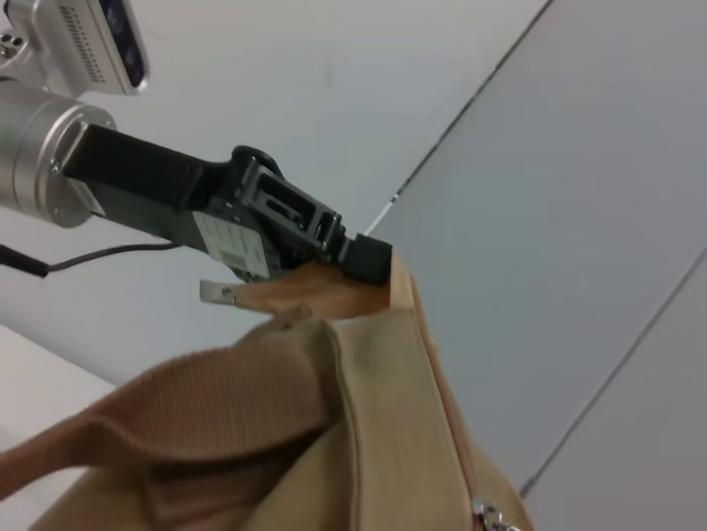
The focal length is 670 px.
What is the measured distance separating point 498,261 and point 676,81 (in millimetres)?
244

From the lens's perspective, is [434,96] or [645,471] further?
[434,96]

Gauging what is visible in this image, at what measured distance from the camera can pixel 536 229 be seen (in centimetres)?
67.6

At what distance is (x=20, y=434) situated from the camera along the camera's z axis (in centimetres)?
53.6

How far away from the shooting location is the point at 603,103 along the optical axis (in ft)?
2.29

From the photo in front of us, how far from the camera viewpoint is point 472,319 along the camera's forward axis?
2.210ft

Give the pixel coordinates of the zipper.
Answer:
(447, 398)

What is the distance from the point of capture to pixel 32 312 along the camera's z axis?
0.71m

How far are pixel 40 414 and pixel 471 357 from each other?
0.39 metres

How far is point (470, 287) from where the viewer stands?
2.277 ft

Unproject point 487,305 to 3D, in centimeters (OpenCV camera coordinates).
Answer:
(12.7, 3.9, 66.9)

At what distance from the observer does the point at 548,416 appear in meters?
0.58

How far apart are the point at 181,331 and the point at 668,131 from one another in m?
0.56

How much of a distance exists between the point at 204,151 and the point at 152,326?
0.21m

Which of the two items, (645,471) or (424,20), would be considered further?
(424,20)

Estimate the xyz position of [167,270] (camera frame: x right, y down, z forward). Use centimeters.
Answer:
(-21.6, 0.4, 74.9)

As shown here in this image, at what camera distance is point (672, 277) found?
577 mm
